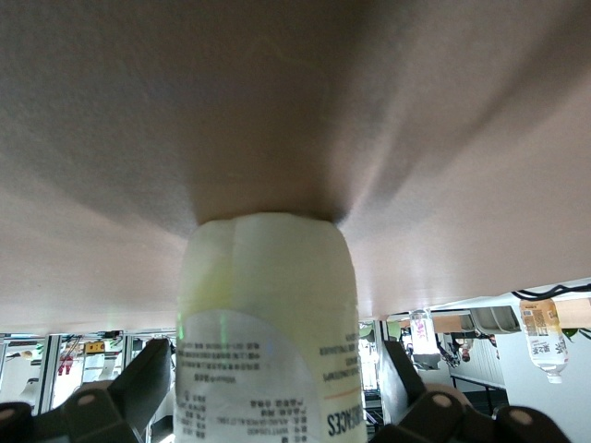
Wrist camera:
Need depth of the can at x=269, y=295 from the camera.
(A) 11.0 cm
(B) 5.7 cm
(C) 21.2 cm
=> (A) 11.0 cm
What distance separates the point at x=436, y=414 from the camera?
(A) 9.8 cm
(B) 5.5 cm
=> (A) 9.8 cm
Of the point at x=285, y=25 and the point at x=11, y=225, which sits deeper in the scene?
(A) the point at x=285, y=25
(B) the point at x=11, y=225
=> (B) the point at x=11, y=225
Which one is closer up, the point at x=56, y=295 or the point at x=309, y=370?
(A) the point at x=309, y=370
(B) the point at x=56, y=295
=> (A) the point at x=309, y=370
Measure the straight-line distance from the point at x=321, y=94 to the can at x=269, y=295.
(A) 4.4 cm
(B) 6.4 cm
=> (B) 6.4 cm
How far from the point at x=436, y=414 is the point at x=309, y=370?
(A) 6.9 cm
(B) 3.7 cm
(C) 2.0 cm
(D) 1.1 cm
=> (B) 3.7 cm
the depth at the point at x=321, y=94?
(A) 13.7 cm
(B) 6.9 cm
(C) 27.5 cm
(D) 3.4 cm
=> (B) 6.9 cm
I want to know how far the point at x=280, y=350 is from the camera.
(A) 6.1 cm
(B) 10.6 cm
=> (B) 10.6 cm
